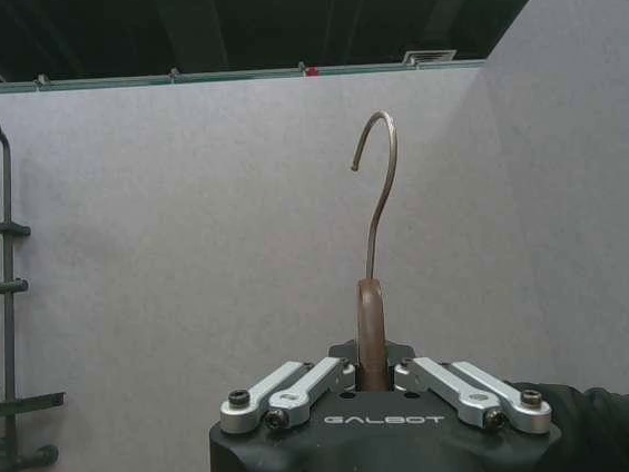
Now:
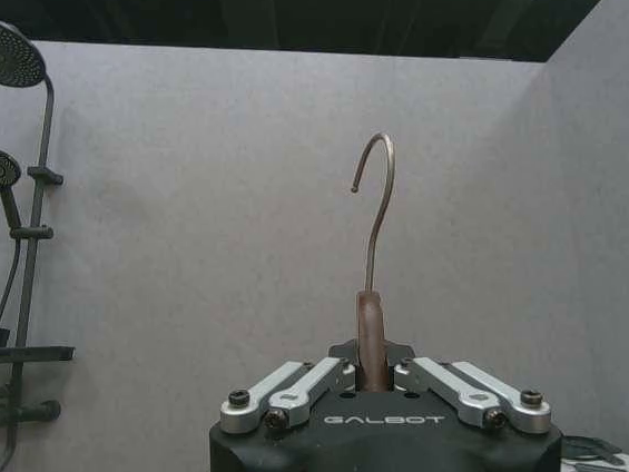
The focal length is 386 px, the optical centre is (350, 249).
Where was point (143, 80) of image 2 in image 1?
[97, 123]
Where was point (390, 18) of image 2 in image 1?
[336, 21]
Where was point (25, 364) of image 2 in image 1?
[17, 416]
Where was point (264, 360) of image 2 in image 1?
[248, 379]
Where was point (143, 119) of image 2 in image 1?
[102, 162]
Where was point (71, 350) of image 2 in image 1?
[61, 395]
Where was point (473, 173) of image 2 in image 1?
[425, 178]
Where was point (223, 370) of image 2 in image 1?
[210, 393]
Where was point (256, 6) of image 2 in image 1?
[202, 22]
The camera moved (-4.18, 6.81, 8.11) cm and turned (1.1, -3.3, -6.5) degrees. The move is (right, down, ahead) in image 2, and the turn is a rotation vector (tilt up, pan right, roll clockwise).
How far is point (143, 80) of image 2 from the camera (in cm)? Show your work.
Match in image 1: (97, 123)
Lens distortion: small
With the camera's turn undone = (97, 123) rotated by (-1.1, 3.3, 6.5) degrees = (144, 110)
Parallax in y = 110 - 80 = 30 px
Pixels from centre = 110 - 249 = -139 px
Depth = (focal length × move down - pixels from centre × move ahead) / parallax = (386 × 6.81 - (-139) × 8.11) / 30 = (2628.66 - (-1127.29)) / 30 = 3755.95 / 30 = 125.2 cm
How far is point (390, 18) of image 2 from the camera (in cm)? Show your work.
Match in image 1: (336, 21)
Lens distortion: small
With the camera's turn undone = (336, 21) rotated by (-1.1, 3.3, 6.5) degrees = (383, 32)
Parallax in y = 32 - 18 = 14 px
Pixels from centre = 32 - 249 = -217 px
Depth = (focal length × move down - pixels from centre × move ahead) / parallax = (386 × 6.81 - (-217) × 8.11) / 14 = (2628.66 - (-1759.87)) / 14 = 4388.53 / 14 = 313.5 cm
